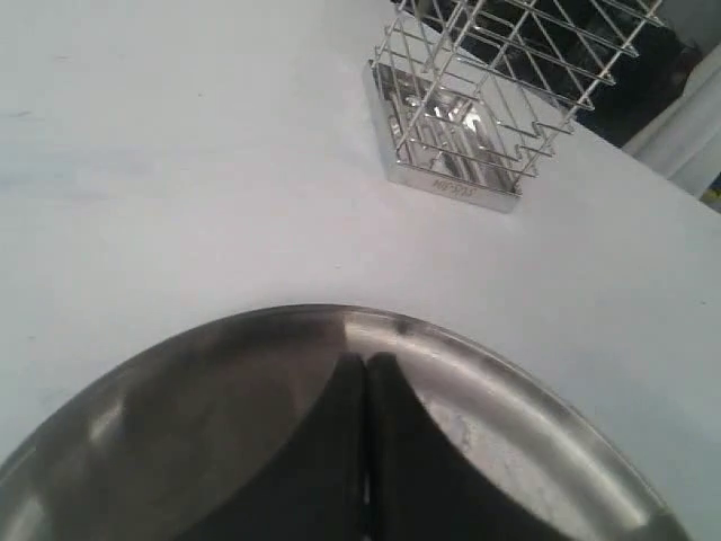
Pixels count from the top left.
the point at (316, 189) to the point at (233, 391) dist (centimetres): 14
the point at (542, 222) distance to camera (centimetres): 39
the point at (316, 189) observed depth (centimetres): 31
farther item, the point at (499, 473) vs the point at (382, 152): point at (382, 152)
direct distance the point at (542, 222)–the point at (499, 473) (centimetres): 22
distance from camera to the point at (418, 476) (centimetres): 7
